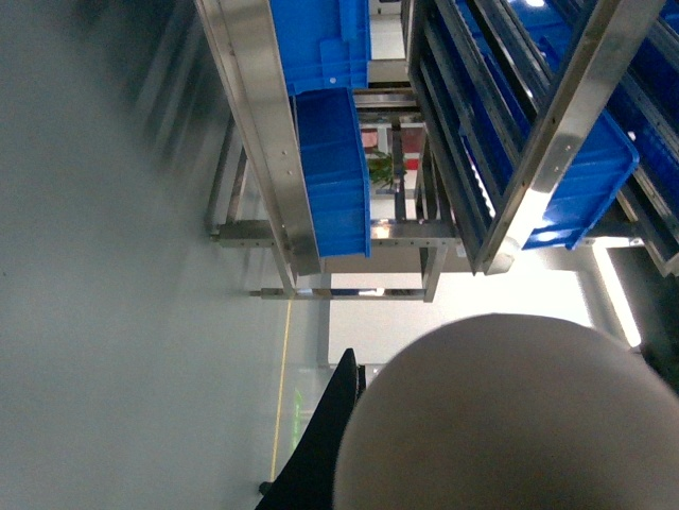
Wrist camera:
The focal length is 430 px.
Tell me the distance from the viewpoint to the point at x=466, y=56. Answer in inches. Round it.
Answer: 50 in
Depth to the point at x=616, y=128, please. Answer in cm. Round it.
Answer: 94 cm
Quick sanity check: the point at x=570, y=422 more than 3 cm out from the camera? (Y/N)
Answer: Y
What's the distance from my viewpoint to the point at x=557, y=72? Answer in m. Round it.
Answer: 0.73 m
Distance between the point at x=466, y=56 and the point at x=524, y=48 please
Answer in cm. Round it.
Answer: 35 cm
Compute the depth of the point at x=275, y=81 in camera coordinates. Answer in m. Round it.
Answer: 0.70 m
